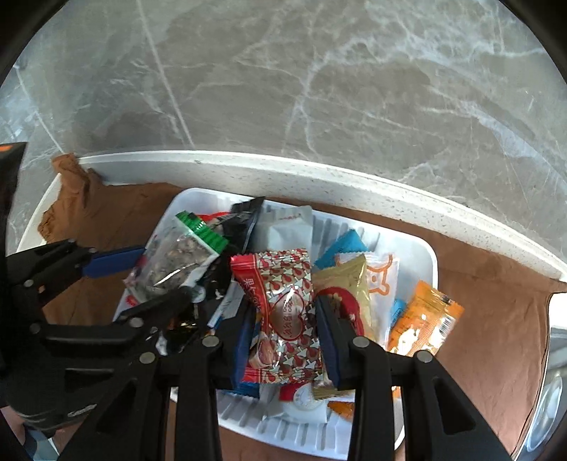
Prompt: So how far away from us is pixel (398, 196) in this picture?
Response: About 15.9 cm.

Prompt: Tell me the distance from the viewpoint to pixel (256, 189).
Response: Somewhere near 20.7 cm.

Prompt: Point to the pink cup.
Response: I can't tell, because I don't see any pink cup.

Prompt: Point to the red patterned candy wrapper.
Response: (284, 305)

